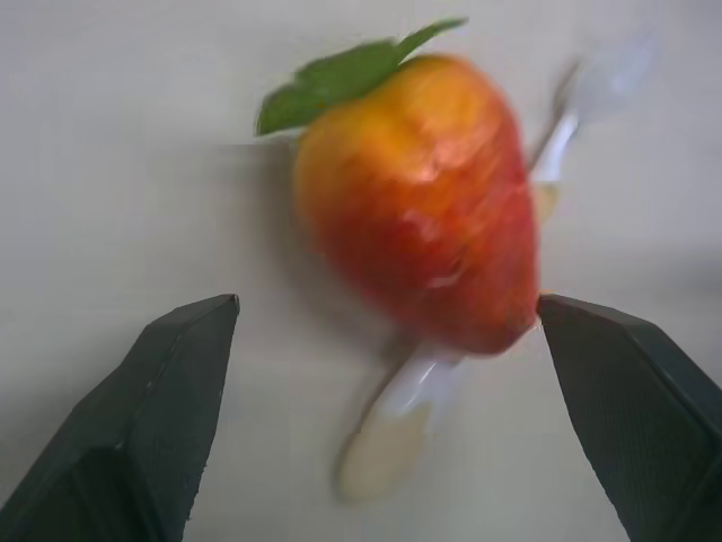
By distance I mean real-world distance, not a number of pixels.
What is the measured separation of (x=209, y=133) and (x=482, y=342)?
8.9 cm

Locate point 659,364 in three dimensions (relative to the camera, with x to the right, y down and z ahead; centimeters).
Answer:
(4.5, 1.4, 6.6)

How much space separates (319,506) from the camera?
0.370ft

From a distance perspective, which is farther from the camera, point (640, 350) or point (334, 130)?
point (334, 130)

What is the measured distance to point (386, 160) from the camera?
0.093 meters

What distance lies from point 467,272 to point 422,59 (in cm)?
5.1

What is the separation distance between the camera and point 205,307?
8.5cm

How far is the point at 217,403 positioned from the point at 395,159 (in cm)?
6.1

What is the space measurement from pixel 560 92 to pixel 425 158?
99 mm

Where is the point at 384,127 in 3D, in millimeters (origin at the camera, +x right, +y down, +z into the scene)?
(5, -31, 95)

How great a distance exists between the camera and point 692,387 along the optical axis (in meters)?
0.062

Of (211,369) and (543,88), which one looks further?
(543,88)

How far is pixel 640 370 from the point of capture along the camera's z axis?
6.8 cm

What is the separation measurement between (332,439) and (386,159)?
0.073 m

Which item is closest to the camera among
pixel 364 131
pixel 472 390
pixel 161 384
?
pixel 161 384

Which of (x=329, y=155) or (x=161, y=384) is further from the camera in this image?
(x=329, y=155)

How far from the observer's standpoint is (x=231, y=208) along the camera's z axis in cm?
11.4

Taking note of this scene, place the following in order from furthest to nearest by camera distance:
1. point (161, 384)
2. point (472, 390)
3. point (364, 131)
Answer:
1. point (472, 390)
2. point (364, 131)
3. point (161, 384)

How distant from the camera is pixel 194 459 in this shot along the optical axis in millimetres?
73

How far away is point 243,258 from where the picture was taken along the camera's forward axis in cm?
11.3

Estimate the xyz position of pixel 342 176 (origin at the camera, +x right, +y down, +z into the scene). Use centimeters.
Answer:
(-0.4, -2.1, 9.6)

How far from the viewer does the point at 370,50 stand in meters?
0.107

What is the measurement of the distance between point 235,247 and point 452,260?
5.4cm
